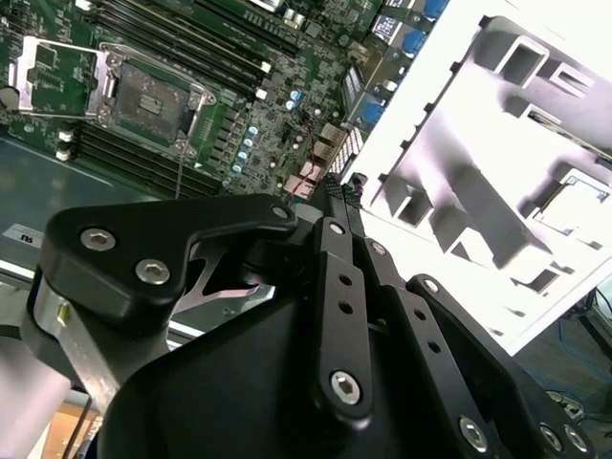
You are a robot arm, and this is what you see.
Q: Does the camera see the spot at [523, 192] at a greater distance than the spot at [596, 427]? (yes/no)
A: no
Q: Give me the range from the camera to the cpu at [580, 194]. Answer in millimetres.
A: 367 mm
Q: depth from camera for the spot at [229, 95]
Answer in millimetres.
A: 330 mm
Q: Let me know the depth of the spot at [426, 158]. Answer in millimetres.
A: 370 mm
